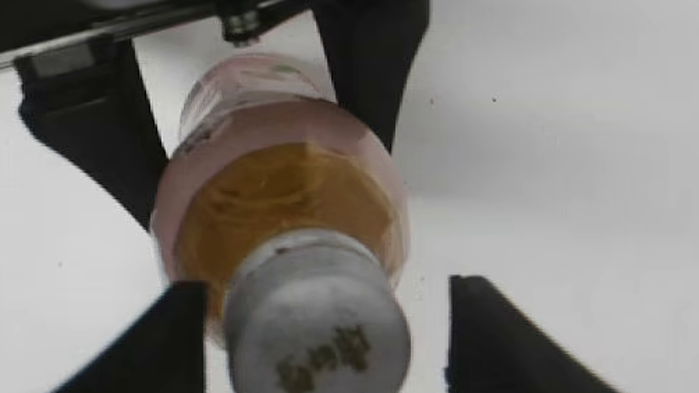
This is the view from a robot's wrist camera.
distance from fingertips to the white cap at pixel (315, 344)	0.7 inches
